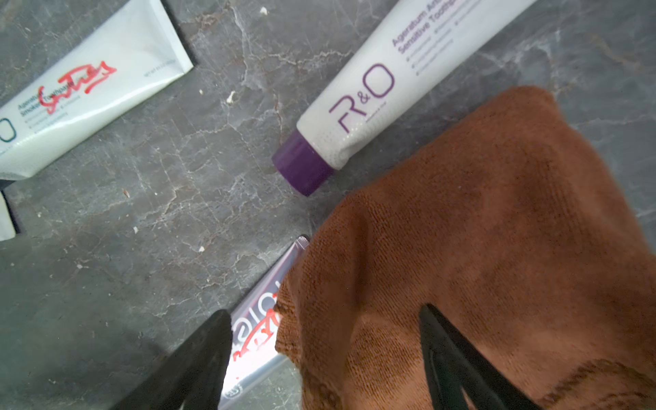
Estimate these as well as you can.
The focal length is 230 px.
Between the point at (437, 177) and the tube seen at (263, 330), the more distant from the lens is the tube seen at (263, 330).
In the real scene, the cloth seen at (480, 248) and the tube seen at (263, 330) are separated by 6 inches, point to point.
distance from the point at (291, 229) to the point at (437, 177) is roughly 3 inches
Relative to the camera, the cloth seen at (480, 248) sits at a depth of 4 inches.
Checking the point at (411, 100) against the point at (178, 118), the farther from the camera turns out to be the point at (178, 118).
